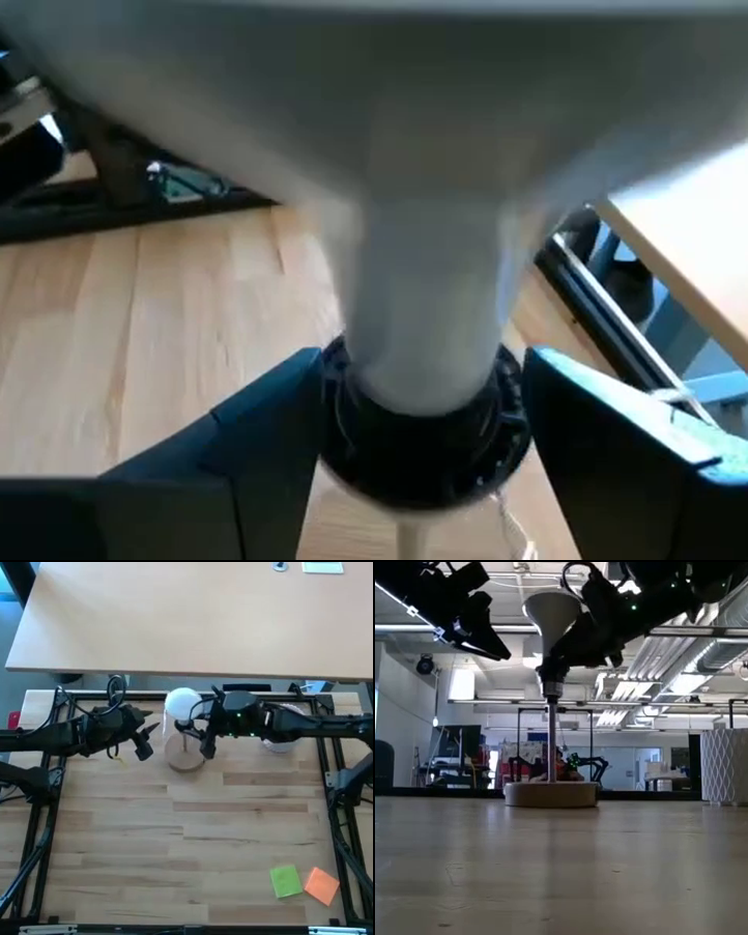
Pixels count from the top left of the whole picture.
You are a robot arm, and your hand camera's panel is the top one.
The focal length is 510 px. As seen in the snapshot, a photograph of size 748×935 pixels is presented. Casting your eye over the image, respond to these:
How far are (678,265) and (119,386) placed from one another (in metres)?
0.514

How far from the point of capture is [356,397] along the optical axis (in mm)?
104

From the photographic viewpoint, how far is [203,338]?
402 mm

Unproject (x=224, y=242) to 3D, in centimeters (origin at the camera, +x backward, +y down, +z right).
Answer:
(-48.9, -3.7, -14.5)

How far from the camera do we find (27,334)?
40.2 centimetres

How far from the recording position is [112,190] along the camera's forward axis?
489mm

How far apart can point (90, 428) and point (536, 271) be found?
0.376 m

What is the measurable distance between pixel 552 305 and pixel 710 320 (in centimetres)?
16.1

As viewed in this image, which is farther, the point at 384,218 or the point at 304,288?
the point at 304,288

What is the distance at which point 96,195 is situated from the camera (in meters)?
0.505

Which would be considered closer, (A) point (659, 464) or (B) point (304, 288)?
(A) point (659, 464)

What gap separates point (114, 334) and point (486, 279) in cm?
39.9

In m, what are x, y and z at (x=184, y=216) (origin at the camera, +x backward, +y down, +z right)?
(-0.515, -0.064, -0.192)

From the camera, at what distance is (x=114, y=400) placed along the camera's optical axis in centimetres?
36.0

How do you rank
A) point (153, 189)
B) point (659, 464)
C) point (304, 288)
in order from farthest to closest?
point (153, 189)
point (304, 288)
point (659, 464)

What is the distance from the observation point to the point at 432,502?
0.101 meters

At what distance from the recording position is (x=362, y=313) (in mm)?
85
